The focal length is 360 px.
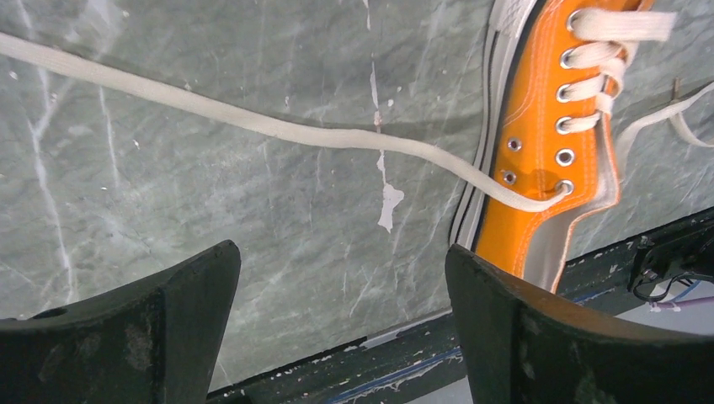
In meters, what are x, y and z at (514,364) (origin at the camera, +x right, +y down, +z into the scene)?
(0.037, 0.037, 0.083)

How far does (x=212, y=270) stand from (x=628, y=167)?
1.116ft

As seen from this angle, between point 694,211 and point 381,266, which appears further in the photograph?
point 694,211

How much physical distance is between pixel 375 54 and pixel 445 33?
4.2cm

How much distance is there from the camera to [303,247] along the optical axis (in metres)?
0.240

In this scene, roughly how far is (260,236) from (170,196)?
0.056m

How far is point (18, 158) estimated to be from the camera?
6.44 inches

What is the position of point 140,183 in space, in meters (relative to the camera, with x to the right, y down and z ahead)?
(-0.111, -0.011, 0.186)

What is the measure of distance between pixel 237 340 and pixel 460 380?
0.841ft

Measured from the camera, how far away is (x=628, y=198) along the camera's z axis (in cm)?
32.9

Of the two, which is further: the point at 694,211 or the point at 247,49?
the point at 694,211

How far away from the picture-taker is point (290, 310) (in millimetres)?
266

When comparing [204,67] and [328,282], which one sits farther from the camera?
[328,282]

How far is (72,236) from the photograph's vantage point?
18.9 centimetres

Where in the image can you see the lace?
(253,124)

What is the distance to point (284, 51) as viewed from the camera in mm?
176

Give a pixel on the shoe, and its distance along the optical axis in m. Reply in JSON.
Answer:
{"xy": [547, 160], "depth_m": 0.201}

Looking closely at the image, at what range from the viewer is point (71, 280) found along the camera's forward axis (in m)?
0.201

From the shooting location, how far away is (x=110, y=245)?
0.649ft
